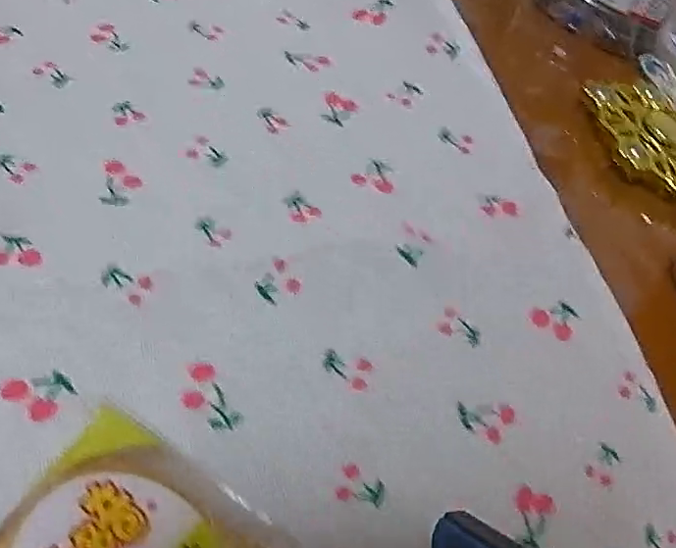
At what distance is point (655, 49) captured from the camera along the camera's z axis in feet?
1.19

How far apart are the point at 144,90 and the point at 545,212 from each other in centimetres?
14.3

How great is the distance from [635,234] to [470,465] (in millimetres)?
131

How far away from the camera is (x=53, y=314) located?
0.573ft

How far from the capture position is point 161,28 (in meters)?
0.26

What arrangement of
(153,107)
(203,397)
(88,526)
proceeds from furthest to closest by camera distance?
(153,107) → (203,397) → (88,526)

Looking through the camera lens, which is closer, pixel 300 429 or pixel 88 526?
pixel 88 526

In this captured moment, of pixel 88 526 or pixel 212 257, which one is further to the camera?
pixel 212 257

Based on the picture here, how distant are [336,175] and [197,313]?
72 mm

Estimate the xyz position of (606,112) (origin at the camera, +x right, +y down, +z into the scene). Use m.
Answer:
(0.117, -0.070, 0.296)

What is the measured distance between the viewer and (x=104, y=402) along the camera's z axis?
6.47 inches

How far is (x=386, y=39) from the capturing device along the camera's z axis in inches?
11.35

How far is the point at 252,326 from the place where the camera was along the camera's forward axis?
189 millimetres

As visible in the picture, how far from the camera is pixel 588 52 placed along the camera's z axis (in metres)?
0.35

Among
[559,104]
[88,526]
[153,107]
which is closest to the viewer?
[88,526]

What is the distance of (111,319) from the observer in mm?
179

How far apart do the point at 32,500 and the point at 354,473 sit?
0.08 meters

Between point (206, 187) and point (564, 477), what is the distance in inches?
5.22

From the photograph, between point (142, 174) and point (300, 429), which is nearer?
point (300, 429)

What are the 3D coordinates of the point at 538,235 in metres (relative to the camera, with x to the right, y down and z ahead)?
(0.068, -0.014, 0.241)

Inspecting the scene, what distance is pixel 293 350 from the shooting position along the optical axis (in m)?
0.19

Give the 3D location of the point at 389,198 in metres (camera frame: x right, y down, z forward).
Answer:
(0.017, -0.024, 0.233)

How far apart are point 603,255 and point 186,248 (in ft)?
0.48
